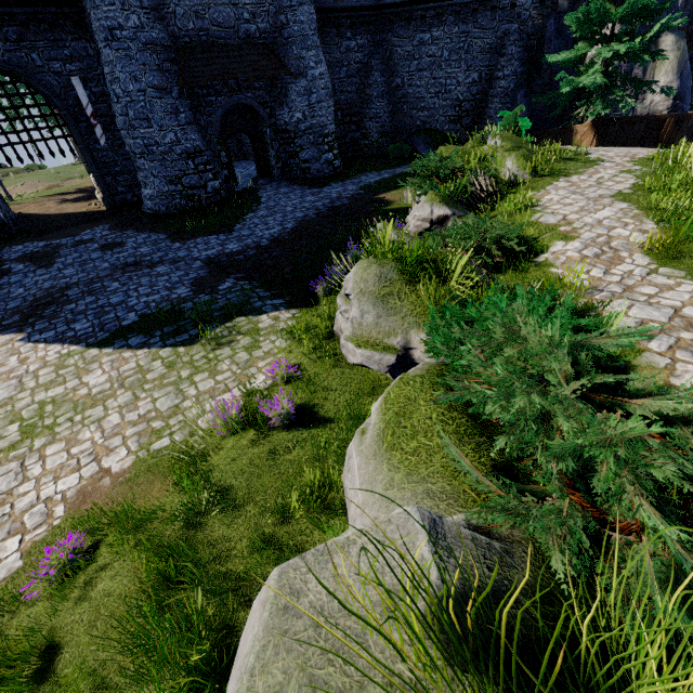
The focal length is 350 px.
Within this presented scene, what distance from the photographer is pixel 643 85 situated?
15.6 m

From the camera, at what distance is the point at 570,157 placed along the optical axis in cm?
1171

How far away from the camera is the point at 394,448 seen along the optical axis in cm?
345

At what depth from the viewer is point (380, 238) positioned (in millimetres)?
5707

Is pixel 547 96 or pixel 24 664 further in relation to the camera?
pixel 547 96

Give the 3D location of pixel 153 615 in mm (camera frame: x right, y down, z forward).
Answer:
(-2059, 2867, 3691)

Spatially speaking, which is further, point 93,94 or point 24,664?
point 93,94

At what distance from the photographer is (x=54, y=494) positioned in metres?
5.67

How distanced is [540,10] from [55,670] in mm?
30023

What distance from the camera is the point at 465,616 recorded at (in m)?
1.58

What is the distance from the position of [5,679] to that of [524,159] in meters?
14.8

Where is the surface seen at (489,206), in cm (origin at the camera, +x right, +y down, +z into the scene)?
(416, -407, 1005)

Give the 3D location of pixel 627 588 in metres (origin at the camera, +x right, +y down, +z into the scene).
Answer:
(1.60, 1.38, 1.97)

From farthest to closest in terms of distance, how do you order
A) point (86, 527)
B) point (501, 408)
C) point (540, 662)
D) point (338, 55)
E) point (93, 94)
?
point (338, 55) > point (93, 94) > point (86, 527) > point (501, 408) > point (540, 662)

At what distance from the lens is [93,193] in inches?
947

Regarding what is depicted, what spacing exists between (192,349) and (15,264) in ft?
39.5

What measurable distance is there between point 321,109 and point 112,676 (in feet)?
79.2

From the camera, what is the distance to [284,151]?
21047 mm

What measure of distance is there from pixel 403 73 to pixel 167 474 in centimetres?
2756

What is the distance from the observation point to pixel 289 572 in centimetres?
203

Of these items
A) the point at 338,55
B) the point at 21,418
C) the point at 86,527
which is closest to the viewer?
the point at 86,527

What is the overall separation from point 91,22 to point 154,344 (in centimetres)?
1606

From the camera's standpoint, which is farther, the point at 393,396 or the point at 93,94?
the point at 93,94
